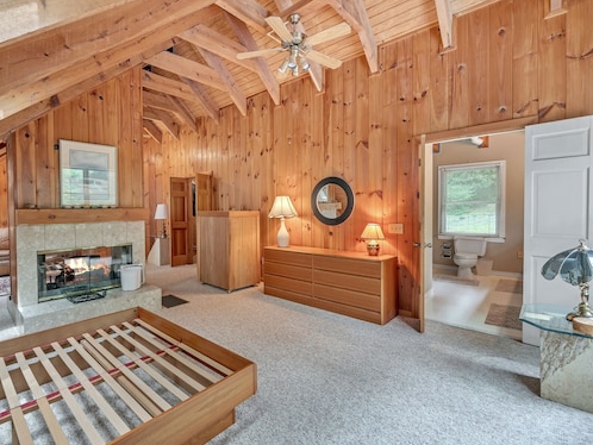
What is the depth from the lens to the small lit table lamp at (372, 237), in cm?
361.5
